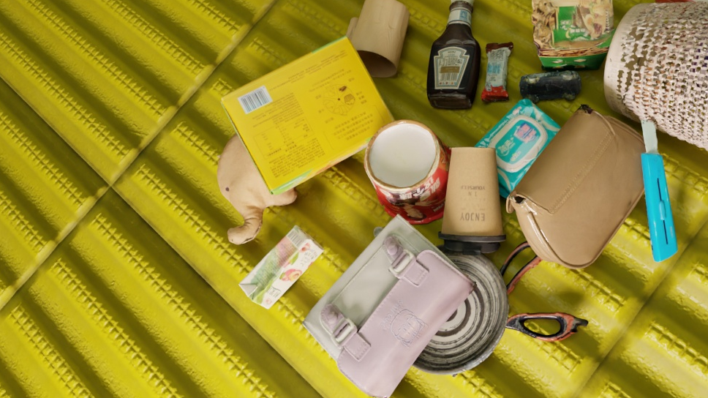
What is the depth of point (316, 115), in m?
0.956
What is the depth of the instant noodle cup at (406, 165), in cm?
96.3
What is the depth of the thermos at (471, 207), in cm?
91.6
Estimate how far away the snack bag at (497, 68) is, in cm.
103.2
